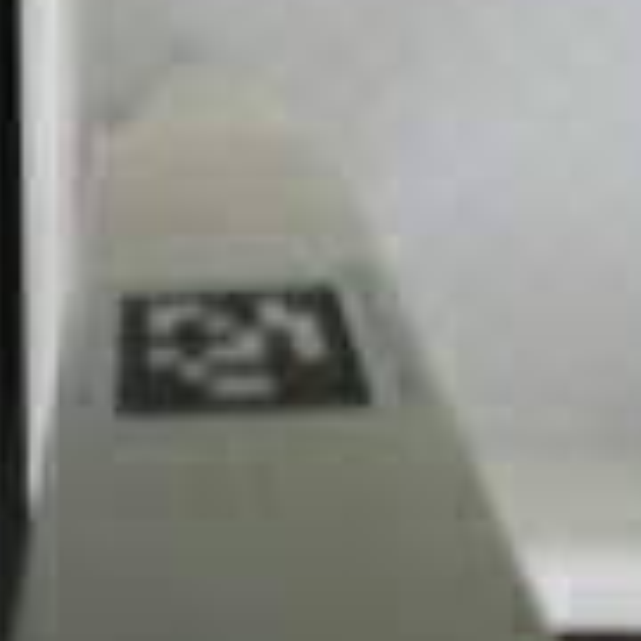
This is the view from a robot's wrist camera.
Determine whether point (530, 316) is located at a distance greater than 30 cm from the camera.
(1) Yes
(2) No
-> 2
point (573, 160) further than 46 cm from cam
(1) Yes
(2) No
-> 2
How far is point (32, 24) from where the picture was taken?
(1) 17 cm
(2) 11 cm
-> 1
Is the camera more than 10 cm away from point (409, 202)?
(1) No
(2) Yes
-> 2
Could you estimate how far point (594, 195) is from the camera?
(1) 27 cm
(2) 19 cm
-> 2
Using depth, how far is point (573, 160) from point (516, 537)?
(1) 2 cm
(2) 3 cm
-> 2
